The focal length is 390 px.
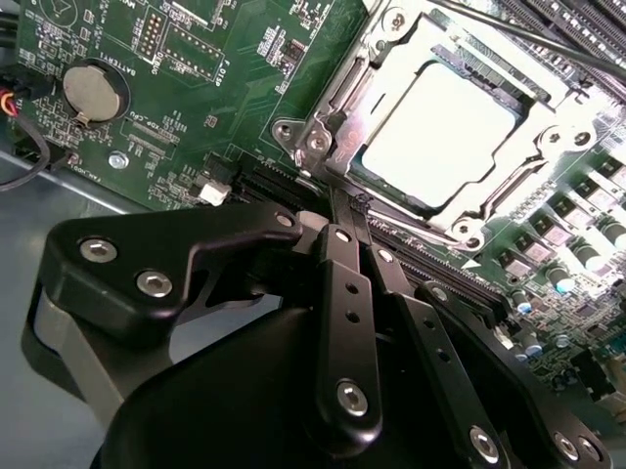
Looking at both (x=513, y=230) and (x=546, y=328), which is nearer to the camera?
(x=513, y=230)

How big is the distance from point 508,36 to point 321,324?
11.1 centimetres

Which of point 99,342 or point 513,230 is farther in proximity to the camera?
point 513,230

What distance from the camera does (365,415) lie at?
6.1 centimetres

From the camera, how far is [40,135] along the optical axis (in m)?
0.138

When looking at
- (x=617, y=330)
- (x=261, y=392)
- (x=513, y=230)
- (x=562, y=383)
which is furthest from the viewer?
(x=562, y=383)

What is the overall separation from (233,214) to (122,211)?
0.287 feet

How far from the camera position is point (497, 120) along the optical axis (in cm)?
13.1

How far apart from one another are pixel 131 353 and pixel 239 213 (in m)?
0.045

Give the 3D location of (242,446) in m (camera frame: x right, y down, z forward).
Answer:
(-0.010, 0.031, 0.056)

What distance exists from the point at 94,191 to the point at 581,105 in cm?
18.9

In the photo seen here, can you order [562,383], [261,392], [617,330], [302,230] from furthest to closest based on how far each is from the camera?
[562,383]
[617,330]
[302,230]
[261,392]

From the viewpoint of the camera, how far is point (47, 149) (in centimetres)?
14.1

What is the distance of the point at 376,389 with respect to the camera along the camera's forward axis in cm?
6.7

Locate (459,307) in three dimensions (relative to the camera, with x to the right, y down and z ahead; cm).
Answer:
(4.3, 2.2, 11.3)

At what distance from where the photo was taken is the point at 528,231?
0.538ft

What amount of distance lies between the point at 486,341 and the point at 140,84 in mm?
142

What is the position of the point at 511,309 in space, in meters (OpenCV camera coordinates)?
(0.094, 0.036, 0.181)

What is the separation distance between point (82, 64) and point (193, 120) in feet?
0.131

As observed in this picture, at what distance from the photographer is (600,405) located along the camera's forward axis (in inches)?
7.43

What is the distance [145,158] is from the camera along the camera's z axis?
0.512 feet

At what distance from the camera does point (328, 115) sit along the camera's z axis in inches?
5.38
